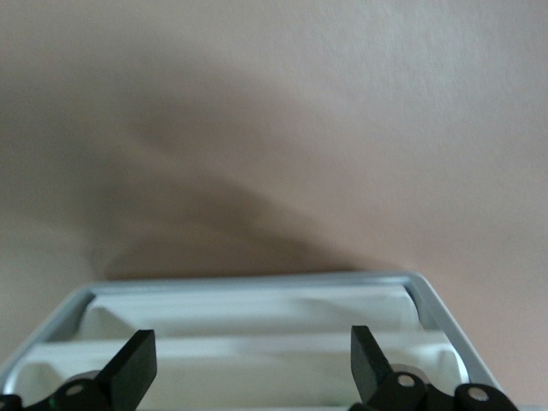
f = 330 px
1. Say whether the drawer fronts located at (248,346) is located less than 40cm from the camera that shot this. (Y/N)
Y
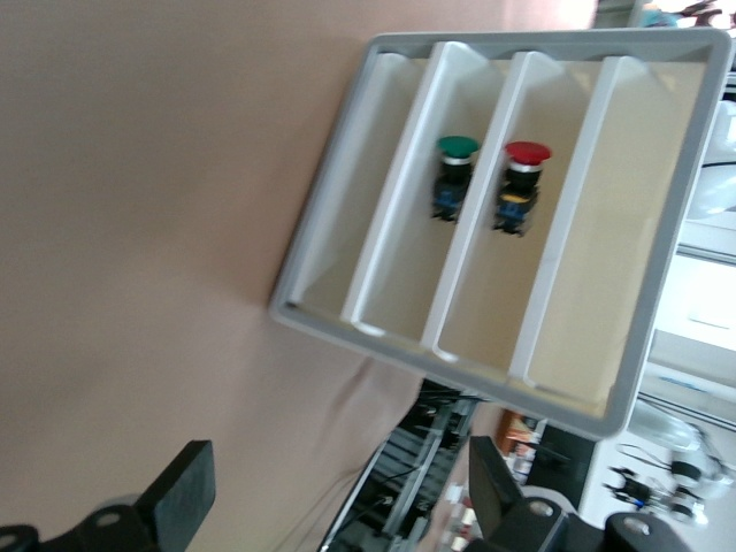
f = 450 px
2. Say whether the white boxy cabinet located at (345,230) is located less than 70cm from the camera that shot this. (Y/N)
Y
